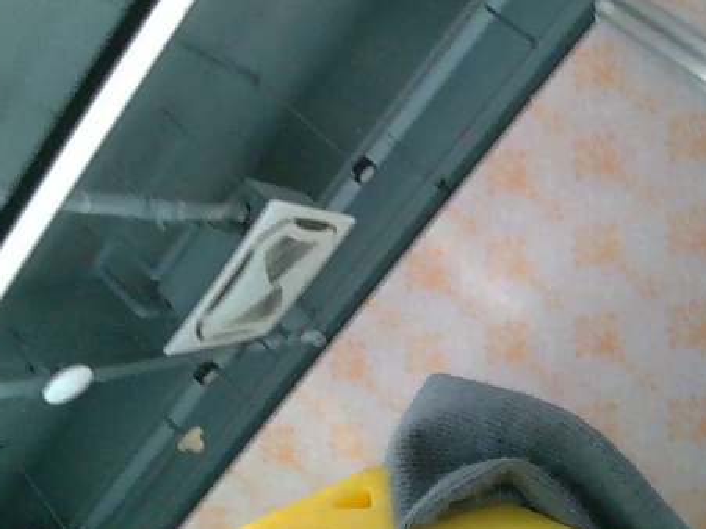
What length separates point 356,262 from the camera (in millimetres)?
3720

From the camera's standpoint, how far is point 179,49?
2.807m

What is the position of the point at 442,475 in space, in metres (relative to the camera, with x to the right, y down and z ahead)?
(0.012, 0.028, 0.082)

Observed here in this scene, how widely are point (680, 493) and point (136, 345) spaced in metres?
3.166

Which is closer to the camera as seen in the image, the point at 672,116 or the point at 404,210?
the point at 672,116

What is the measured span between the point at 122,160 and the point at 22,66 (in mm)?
662

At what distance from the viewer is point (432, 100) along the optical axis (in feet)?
11.715

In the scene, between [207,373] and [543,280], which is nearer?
[543,280]

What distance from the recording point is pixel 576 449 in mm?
86

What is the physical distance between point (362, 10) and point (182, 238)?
5.485 ft

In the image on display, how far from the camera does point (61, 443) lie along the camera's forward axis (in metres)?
3.813

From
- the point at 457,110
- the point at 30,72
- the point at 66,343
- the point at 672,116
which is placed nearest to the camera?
the point at 672,116

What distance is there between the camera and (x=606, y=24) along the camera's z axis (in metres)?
0.622

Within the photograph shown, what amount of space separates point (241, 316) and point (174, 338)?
0.411 metres

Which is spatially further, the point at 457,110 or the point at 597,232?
the point at 457,110

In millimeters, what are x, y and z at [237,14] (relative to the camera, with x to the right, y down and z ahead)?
(-534, -1162, 2902)

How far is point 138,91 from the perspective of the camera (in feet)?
9.234

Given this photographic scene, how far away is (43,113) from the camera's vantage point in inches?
101.95

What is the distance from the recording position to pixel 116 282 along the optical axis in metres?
2.923

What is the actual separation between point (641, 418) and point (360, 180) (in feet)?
9.327

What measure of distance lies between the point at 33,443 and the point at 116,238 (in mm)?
1781

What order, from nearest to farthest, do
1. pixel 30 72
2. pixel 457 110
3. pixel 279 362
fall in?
pixel 30 72 < pixel 457 110 < pixel 279 362

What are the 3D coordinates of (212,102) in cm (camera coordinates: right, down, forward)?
(-70.0, -81.2, 313.9)
